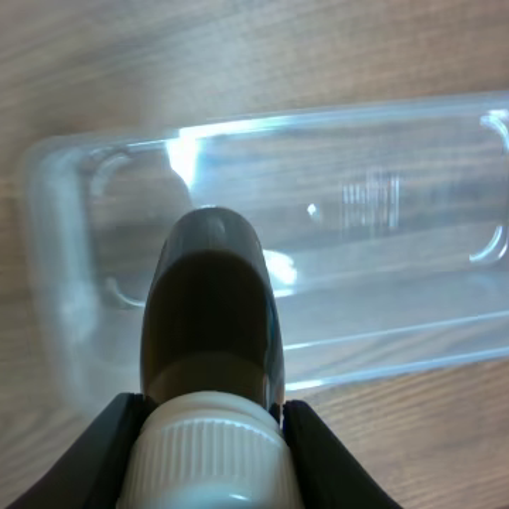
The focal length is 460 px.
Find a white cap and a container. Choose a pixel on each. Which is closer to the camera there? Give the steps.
White cap: pixel (211, 454), depth ≈ 6.9 cm
Container: pixel (443, 212), depth ≈ 32.1 cm
Compare the depths: 6.9 < 32.1
Answer: white cap
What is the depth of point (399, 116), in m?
0.298
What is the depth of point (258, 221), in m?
0.304
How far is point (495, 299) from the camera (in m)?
0.347
